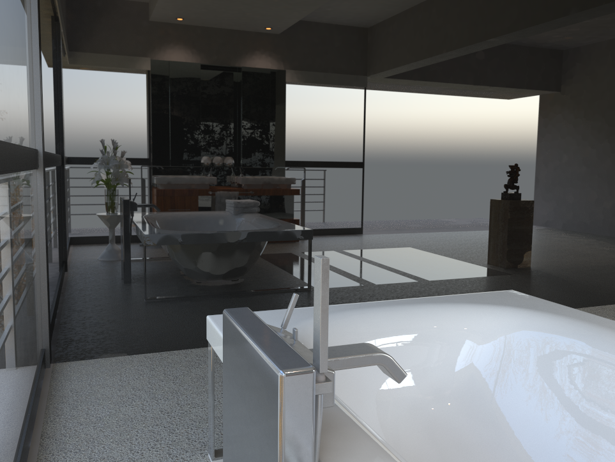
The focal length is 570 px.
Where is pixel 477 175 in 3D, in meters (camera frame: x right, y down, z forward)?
(1.12, -0.37, 3.73)

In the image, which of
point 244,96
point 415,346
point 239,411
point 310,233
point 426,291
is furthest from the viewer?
point 426,291

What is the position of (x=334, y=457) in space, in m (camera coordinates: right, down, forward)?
(0.05, 0.41, 1.03)

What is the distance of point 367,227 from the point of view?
3.48 meters

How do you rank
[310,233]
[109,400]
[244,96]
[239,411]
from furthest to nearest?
1. [310,233]
2. [244,96]
3. [109,400]
4. [239,411]

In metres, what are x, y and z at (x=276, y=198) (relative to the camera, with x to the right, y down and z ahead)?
(-0.18, -0.19, 3.25)

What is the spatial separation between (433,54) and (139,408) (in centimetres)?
262

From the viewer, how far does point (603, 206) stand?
416 centimetres

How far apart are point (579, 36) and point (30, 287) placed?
13.2ft

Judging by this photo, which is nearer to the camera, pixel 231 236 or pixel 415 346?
pixel 415 346

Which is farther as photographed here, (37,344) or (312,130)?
(37,344)

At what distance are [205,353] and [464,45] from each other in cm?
246

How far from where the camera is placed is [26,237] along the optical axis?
3.52 metres

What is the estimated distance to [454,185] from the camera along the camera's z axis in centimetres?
367

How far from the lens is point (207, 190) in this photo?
3096 millimetres

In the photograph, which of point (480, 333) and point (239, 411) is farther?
point (480, 333)

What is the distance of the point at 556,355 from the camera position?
6.33ft

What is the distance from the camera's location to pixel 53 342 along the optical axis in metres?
2.90

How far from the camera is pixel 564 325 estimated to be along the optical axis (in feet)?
6.42

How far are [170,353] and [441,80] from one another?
2.31 m

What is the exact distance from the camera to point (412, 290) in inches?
144

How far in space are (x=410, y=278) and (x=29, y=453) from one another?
7.70ft

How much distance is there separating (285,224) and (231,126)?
637 millimetres
